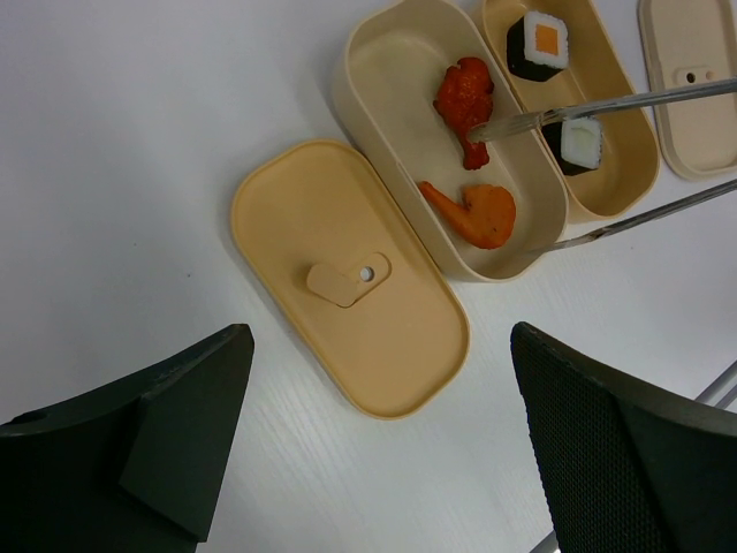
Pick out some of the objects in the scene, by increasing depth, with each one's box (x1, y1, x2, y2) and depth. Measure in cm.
beige plastic lid: [231, 141, 470, 419]; 28.8 cm
orange toy shrimp: [419, 181, 516, 250]; 30.7 cm
toy sushi roll: [507, 12, 569, 82]; 32.8 cm
toy sushi roll: [542, 118, 603, 176]; 33.6 cm
beige plastic lid: [639, 0, 737, 180]; 41.2 cm

